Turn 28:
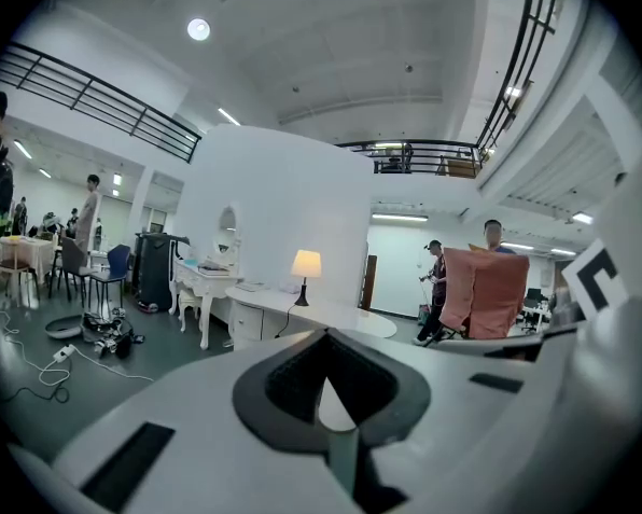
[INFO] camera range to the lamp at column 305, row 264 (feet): 3.3
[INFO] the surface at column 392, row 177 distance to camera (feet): 8.8
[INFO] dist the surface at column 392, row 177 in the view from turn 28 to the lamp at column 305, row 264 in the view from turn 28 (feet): 8.7
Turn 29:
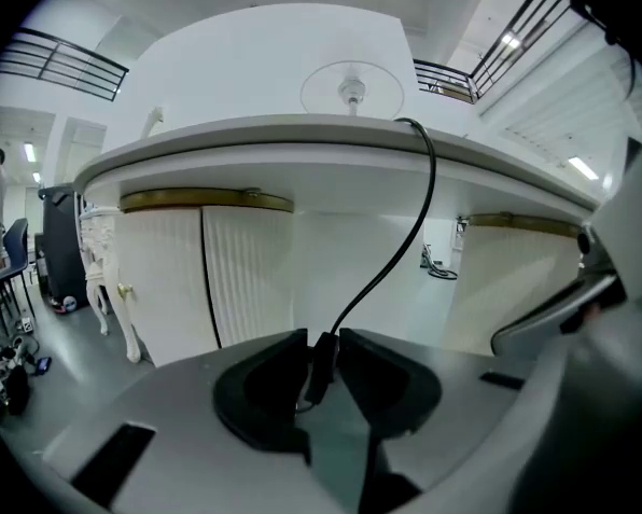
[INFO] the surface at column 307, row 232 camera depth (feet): 2.2
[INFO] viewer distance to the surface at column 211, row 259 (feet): 0.6
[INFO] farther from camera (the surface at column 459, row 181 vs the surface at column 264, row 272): surface at column 264, row 272
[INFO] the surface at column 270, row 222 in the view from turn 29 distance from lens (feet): 0.9
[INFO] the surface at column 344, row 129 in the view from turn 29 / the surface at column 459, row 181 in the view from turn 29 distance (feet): 0.3
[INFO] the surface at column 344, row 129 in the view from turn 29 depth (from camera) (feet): 0.3
